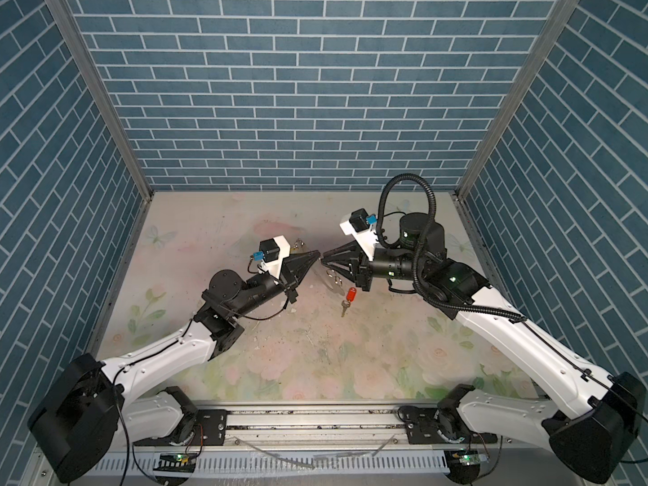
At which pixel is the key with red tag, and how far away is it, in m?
(350, 296), 0.966 m
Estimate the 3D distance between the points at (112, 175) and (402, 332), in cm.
99.2
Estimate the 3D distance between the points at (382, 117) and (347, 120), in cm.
11.0
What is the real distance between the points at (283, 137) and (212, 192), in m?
0.367
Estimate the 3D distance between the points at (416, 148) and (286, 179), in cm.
46.7
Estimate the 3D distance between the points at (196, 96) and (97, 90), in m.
0.266
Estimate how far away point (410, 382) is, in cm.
82.3
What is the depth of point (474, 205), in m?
1.211
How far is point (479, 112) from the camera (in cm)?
101.6
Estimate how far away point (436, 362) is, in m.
0.856
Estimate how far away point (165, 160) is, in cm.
116.8
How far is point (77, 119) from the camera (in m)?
0.876
